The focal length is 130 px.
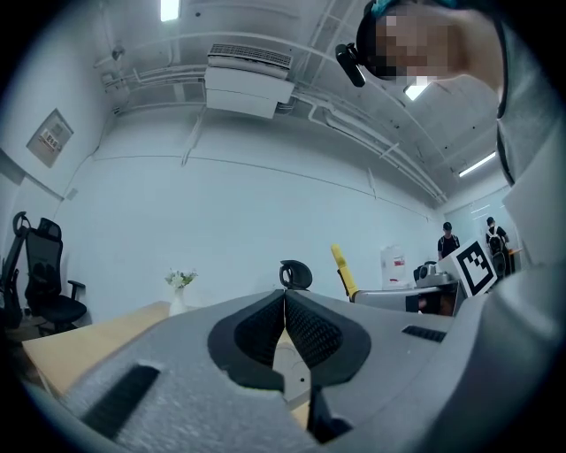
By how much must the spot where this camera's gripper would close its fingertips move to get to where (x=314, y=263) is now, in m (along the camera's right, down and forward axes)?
(0.304, 0.332, 1.130)

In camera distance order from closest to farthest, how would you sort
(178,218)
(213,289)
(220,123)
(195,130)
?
(213,289) → (178,218) → (195,130) → (220,123)

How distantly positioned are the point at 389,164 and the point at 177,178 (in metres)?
4.047

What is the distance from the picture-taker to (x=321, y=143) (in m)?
1.889

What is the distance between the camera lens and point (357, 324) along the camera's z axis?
5.6cm

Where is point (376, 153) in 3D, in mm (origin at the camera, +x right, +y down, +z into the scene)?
(1532, -1140, 1758)

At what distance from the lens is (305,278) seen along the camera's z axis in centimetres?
69.2

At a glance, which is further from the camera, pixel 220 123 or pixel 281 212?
pixel 220 123

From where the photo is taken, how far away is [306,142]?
1.786 metres

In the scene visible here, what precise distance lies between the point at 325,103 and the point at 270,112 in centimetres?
71.0

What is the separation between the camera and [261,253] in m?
1.126

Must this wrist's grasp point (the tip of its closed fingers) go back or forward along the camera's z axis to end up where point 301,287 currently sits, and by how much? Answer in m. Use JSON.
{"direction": "forward", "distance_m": 0.565}

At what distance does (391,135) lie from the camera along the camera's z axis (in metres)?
1.616

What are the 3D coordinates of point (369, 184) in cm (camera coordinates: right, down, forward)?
(144.4, -64.7, 193.7)

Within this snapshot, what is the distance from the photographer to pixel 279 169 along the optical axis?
1.474 metres

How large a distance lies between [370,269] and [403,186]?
8.340 feet

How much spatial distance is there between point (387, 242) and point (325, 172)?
138.0 cm

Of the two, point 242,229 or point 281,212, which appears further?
point 281,212

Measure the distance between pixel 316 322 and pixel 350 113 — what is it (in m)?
2.475

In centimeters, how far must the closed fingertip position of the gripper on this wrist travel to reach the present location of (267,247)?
106.9

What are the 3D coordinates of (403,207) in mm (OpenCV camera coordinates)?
(2462, -324, 2141)

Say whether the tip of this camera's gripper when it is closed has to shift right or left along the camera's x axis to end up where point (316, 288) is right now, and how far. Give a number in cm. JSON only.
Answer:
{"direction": "right", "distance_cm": 31.3}

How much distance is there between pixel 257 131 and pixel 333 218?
1519 millimetres

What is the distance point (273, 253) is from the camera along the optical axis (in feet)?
3.797

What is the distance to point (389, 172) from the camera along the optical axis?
2400 millimetres

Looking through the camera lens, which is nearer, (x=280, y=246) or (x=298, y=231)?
(x=280, y=246)

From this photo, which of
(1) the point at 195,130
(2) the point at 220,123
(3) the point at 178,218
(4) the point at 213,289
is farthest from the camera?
(2) the point at 220,123
